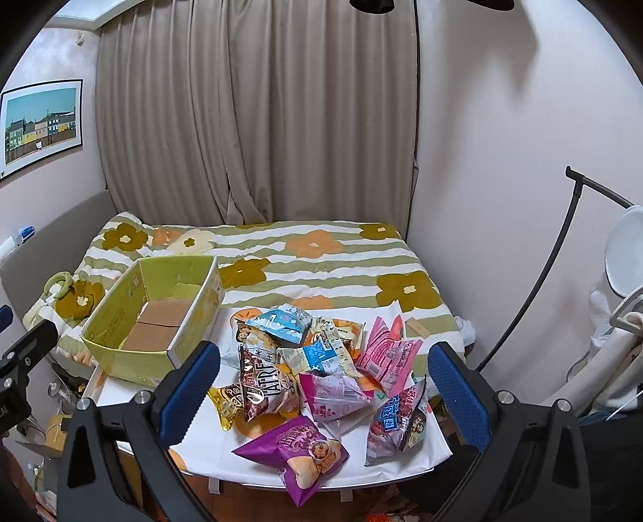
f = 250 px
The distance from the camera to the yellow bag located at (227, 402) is 11.9 inches.
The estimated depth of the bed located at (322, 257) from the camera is 45.3 inches.
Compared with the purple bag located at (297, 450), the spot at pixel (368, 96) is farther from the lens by 37.8 inches.
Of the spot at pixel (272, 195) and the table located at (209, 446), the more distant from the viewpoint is the spot at pixel (272, 195).
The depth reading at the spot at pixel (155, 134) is 44.7 inches.
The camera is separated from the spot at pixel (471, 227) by 35.5 inches.
